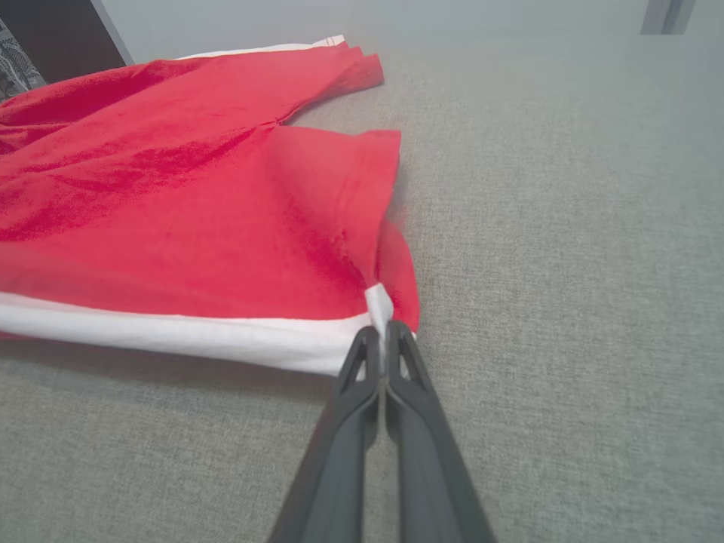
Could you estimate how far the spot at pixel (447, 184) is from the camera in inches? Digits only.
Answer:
7.7
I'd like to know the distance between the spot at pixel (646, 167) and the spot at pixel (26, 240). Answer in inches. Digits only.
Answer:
13.1
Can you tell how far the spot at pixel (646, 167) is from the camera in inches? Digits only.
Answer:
7.1
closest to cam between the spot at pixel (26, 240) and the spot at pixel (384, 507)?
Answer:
spot at pixel (384, 507)
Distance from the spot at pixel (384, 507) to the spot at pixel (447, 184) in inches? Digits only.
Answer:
6.0
